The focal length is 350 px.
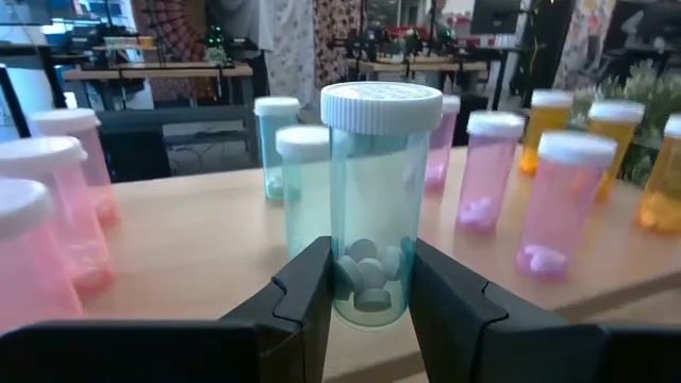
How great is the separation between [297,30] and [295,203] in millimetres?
4805

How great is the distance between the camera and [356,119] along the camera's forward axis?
69 millimetres

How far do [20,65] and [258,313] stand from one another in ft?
10.856

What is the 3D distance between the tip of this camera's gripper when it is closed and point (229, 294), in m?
0.072

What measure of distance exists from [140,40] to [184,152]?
0.862m

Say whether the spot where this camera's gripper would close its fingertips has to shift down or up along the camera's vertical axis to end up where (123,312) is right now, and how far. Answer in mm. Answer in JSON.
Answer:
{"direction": "down", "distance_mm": 27}

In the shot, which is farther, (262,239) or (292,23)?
(292,23)

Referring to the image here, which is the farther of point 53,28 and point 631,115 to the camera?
point 53,28

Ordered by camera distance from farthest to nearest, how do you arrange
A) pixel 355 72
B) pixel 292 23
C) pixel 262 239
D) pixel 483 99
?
pixel 292 23
pixel 355 72
pixel 483 99
pixel 262 239

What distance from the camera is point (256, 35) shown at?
421.8cm

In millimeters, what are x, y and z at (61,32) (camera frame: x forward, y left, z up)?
(2479, 2046, 1177)

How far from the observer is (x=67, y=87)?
241.6 cm

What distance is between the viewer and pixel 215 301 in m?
0.140

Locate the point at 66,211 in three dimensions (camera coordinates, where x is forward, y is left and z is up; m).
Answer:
(0.127, 0.103, -0.006)

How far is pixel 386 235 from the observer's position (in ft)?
0.277

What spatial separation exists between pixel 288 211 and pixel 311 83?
4.839 metres

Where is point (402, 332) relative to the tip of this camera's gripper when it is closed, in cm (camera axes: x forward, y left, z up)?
(1.6, -1.2, -3.2)

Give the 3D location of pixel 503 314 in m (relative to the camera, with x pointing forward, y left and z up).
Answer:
(0.062, -0.029, -0.022)

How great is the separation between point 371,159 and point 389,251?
0.026m

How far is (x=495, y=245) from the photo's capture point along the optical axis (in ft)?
0.586

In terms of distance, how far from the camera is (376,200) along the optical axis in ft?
0.262

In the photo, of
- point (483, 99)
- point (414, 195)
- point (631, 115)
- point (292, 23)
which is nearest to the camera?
point (414, 195)

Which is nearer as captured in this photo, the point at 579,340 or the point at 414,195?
the point at 579,340

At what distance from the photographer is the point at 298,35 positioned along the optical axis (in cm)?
445.4

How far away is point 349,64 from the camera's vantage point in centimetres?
347.9

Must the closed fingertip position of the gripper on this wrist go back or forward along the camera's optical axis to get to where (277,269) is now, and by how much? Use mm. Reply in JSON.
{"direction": "forward", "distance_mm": 51}

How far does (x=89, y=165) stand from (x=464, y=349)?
19.7cm
